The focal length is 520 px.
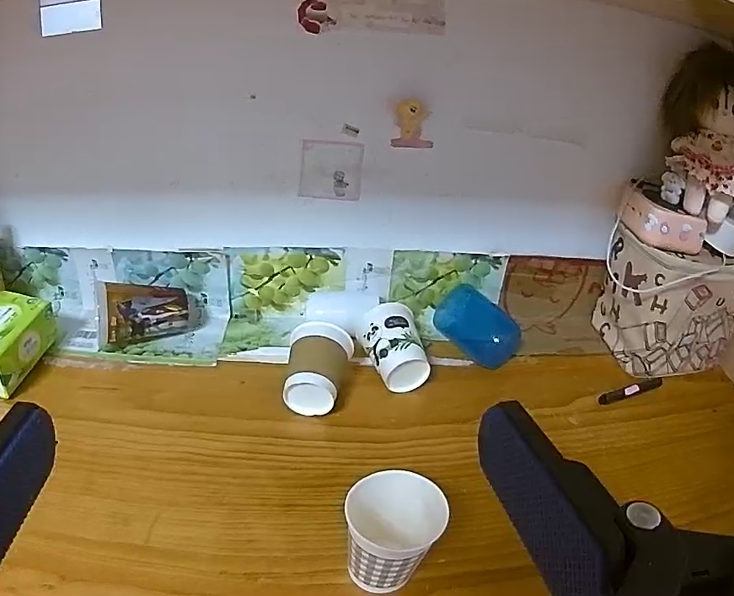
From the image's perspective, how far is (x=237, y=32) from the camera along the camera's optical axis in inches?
19.61

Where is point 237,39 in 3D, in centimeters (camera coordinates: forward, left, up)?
(50.2, 13.2, 28.2)

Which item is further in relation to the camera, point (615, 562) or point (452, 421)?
point (452, 421)

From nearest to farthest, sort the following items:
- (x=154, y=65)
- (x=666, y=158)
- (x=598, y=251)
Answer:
(x=154, y=65), (x=666, y=158), (x=598, y=251)

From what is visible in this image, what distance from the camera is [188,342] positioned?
0.611 meters

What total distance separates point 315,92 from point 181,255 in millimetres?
262

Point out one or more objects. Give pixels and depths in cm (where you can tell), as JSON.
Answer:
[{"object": "brown paper cup", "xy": [315, 369], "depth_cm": 51.1}, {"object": "white panda cup", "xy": [396, 345], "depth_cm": 55.7}, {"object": "blue cup", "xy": [476, 324], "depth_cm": 62.3}, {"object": "marker", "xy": [630, 390], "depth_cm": 57.6}, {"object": "green tissue box", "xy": [0, 341], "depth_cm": 46.2}, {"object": "doll", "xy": [714, 158]}]

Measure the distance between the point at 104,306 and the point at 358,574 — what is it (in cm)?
40.3

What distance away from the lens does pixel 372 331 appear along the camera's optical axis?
1.900ft

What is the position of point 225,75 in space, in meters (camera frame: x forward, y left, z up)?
(0.521, 0.150, 0.246)

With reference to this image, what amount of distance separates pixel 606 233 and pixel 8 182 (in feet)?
2.658

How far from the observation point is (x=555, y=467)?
0.089 m

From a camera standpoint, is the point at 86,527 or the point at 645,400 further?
the point at 645,400

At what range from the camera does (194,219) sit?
60.1 cm

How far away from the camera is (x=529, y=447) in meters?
0.095

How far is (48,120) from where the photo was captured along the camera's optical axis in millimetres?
513

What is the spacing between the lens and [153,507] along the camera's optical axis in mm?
397

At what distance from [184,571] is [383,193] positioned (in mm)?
457
